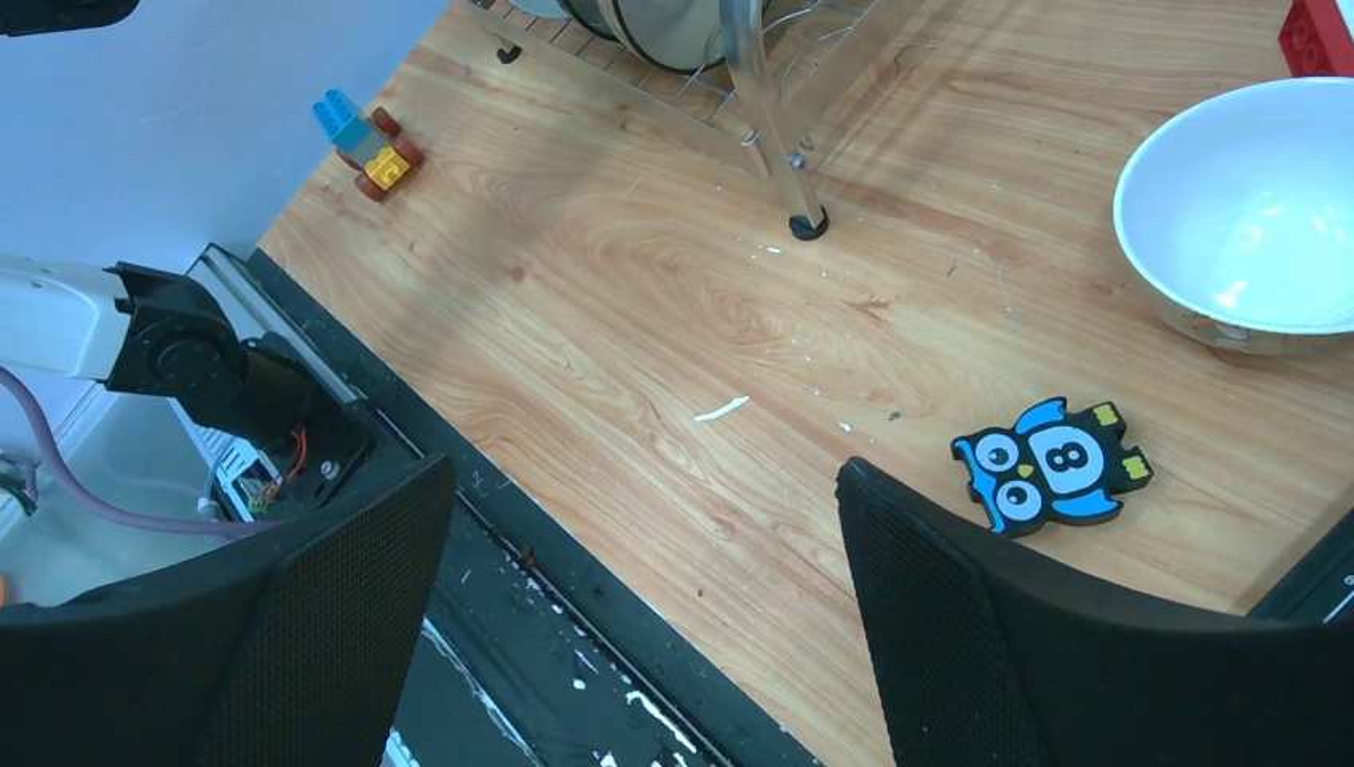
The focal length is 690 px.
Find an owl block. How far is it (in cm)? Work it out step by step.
Position in the image: (1051, 467)
Opposite edges: (978, 503), (1120, 442)
Size in pixels = sqrt((1120 - 978)**2 + (503 - 442)**2) = 155 px
Real size ~ 6.3 cm
Depth = focal length * real size / size in pixels = 690 * 6.3 / 155 = 28.0 cm
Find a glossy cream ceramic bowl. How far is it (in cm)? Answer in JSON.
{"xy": [1233, 195], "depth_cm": 30.0}
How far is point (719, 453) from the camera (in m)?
0.38
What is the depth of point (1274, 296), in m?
0.29
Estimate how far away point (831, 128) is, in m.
0.44
